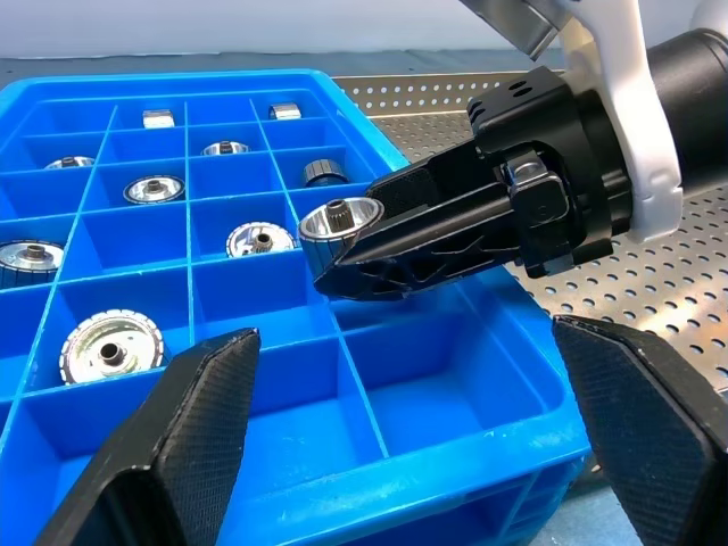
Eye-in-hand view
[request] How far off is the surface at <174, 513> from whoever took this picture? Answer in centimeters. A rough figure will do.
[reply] 6 cm.
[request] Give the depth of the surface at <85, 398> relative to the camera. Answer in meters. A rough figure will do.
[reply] 0.15 m.
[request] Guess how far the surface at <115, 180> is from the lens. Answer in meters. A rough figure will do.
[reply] 0.24 m.
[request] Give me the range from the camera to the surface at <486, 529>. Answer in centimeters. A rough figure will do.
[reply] 14 cm.
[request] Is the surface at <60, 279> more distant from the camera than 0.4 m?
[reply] No.
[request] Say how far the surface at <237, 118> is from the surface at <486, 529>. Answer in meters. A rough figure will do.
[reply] 0.31 m.
